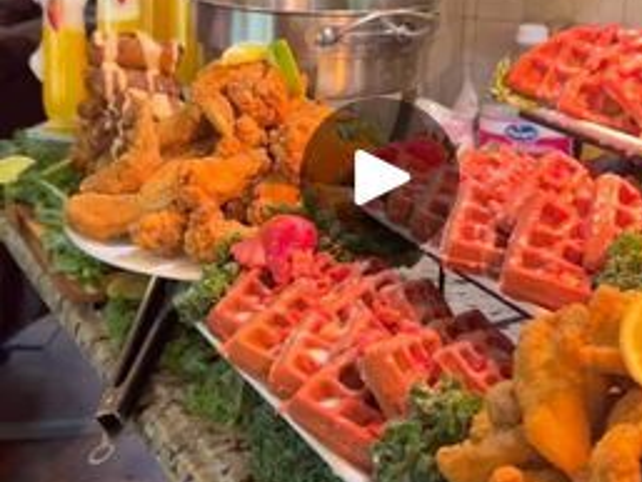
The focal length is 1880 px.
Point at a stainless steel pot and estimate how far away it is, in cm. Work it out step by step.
Position in the image: (323, 28)
Endpoints: (193, 3), (425, 46)
Apparent size = sqrt((425 - 193)**2 + (46 - 3)**2) = 236 px
Real size ~ 33.5 cm
Depth = focal length * real size / apparent size = 1880 * 33.5 / 236 = 266.9 cm
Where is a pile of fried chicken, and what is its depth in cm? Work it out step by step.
Position in the image: (198, 163)
Endpoints: (81, 233), (311, 101)
Apparent size = sqrt((311 - 81)**2 + (233 - 101)**2) = 265 px
Real size ~ 32.9 cm
Depth = focal length * real size / apparent size = 1880 * 32.9 / 265 = 233.4 cm
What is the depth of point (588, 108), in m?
1.980
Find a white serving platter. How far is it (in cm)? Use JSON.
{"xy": [325, 455], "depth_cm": 180.6}
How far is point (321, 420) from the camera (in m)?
1.822
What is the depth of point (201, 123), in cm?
242.4
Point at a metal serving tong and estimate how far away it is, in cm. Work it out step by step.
Position in the image: (136, 360)
Endpoints: (96, 463), (168, 280)
Apparent size = sqrt((168 - 96)**2 + (463 - 280)**2) = 197 px
Real size ~ 22.9 cm
Depth = focal length * real size / apparent size = 1880 * 22.9 / 197 = 218.5 cm
